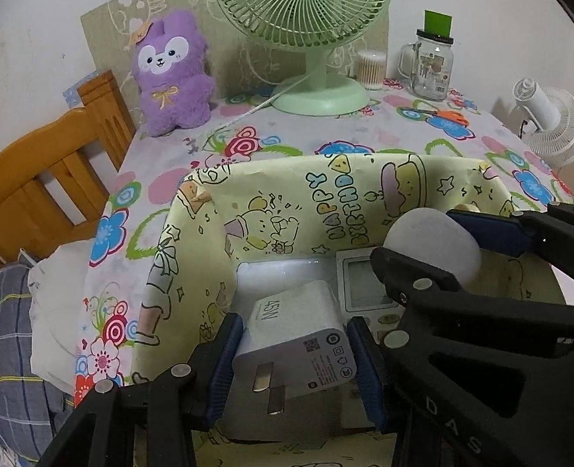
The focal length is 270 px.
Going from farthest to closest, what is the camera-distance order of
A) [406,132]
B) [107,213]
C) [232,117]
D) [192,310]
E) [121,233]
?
[232,117] > [406,132] > [107,213] > [121,233] > [192,310]

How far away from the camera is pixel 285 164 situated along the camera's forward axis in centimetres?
14.4

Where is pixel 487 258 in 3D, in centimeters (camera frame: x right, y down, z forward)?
(11.7, 1.3, 12.4)

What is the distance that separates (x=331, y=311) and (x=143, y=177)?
33.6 cm

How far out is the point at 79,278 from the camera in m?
0.304

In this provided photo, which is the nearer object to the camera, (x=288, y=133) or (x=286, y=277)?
(x=286, y=277)

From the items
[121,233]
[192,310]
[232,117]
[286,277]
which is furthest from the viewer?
[232,117]

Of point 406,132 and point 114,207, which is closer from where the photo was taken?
point 114,207

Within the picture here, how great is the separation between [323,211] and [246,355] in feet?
0.332

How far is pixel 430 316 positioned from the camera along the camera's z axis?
2.79 inches

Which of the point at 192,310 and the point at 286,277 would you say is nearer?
the point at 192,310

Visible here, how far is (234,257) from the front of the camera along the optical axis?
0.637 ft

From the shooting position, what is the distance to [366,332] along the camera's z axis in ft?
0.308

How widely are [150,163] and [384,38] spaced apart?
1.735ft

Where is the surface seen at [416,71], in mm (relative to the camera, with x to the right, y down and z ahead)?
(244, -314, 399)

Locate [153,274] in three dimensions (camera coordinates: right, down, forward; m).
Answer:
(-0.057, 0.017, 0.104)

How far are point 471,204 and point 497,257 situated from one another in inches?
1.70

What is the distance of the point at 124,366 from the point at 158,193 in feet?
0.678

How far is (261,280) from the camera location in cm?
20.0

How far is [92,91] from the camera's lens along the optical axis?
0.342 metres

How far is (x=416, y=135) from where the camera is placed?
0.335m

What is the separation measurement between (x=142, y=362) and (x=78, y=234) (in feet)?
2.260

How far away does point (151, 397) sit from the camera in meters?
0.059
